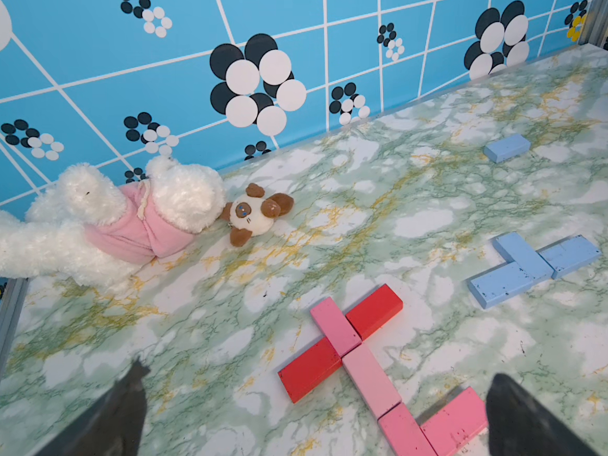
how far is the hand from the fluffy white plush toy at pixel 96,228 at the finger tips
Give it in cm.
=> 38.8cm
Is the pink foot block at pixel 457,422 less than 10cm from the gripper's fingertips? Write 1 for yes and 0 for no.
=> 0
